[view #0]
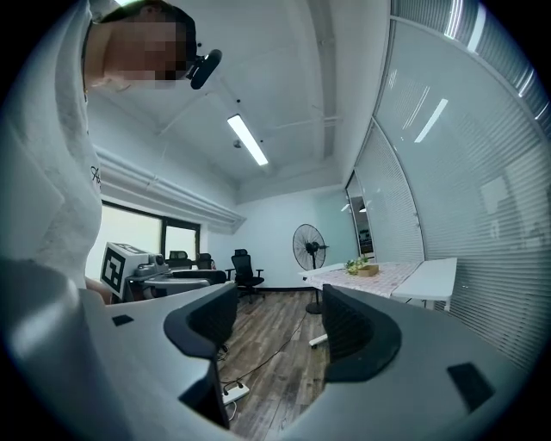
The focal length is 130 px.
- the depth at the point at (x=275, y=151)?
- 3.12 m
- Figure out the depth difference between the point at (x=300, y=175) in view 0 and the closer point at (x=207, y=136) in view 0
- 1.24 m
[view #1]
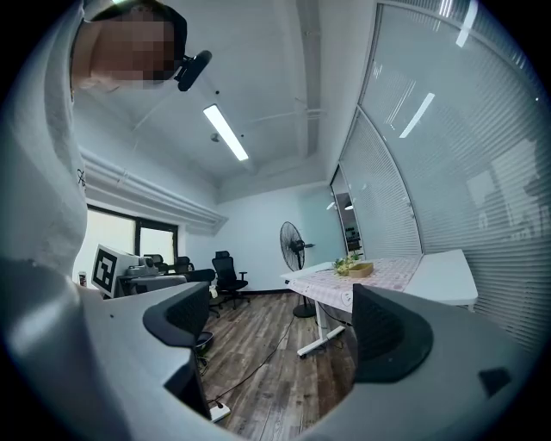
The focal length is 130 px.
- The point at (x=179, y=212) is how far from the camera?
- 2.31 m
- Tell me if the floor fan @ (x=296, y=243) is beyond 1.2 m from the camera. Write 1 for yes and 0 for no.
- 1
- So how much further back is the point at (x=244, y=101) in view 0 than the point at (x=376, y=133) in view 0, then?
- 0.55 m
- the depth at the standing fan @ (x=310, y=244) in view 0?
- 2.09 m
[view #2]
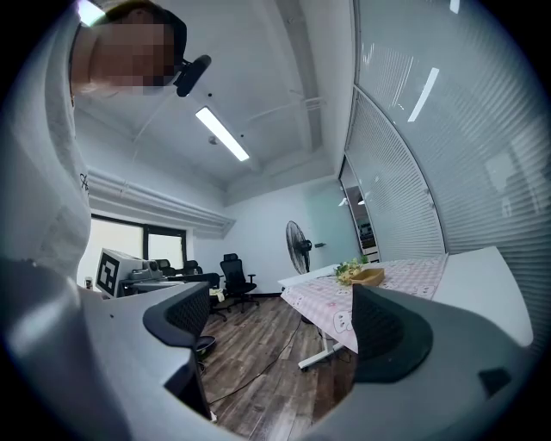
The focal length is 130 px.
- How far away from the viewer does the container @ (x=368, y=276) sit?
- 0.56 m
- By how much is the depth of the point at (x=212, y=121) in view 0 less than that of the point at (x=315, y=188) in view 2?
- 0.93 m
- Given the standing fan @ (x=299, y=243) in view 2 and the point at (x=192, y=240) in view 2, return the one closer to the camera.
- the standing fan @ (x=299, y=243) in view 2
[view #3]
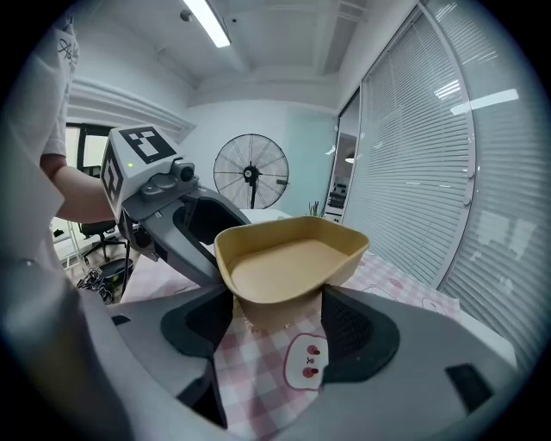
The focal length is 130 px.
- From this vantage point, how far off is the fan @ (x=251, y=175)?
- 1.30 m
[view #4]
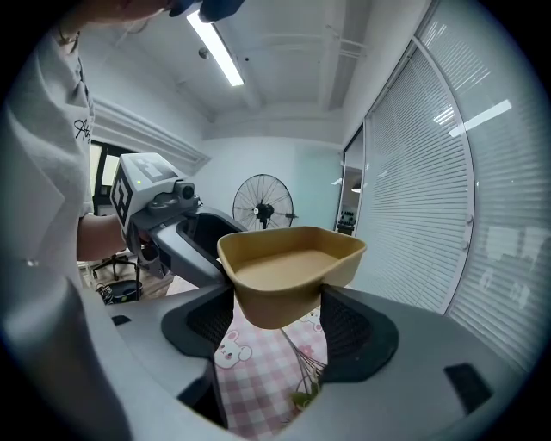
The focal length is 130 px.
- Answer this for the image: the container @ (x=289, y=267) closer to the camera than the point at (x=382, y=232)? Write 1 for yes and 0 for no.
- 1
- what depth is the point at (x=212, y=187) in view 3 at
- 2.39 m
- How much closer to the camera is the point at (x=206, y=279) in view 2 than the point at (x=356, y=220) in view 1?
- 1.70 m
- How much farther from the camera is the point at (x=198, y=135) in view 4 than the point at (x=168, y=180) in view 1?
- 0.40 m
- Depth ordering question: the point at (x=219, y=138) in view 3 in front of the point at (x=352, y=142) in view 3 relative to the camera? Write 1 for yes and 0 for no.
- 0
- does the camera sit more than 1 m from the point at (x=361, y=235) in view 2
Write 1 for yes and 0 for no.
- 1
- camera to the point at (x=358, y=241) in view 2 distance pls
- 2.40 m
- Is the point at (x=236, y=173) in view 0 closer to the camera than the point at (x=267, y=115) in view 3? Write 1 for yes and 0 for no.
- 0
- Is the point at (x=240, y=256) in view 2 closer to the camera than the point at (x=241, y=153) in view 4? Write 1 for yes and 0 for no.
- 0
